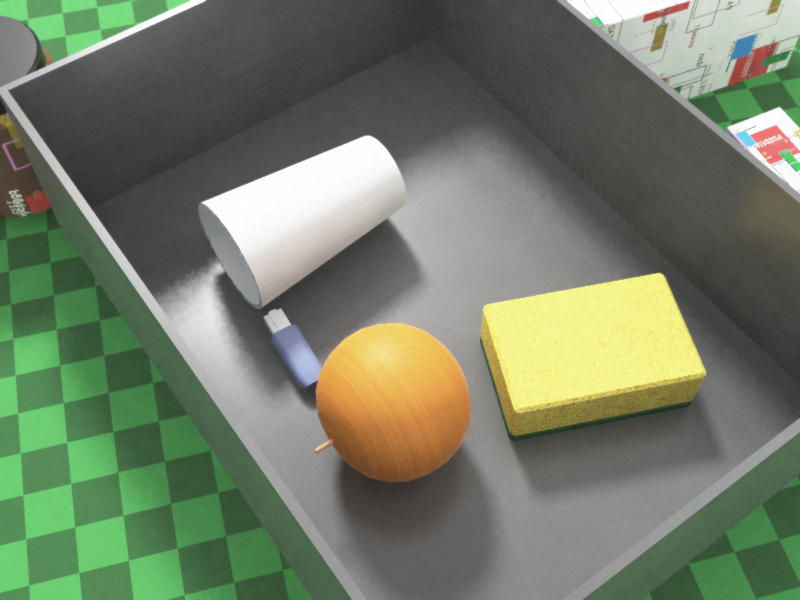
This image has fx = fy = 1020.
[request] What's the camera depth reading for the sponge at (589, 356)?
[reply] About 55.8cm.
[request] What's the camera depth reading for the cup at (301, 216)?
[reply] About 58.2cm.
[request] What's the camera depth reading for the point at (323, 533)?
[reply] About 54.2cm.
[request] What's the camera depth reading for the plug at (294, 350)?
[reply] About 58.9cm.
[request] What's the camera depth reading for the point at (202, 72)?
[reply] About 63.8cm.
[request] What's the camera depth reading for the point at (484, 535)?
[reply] About 54.1cm.
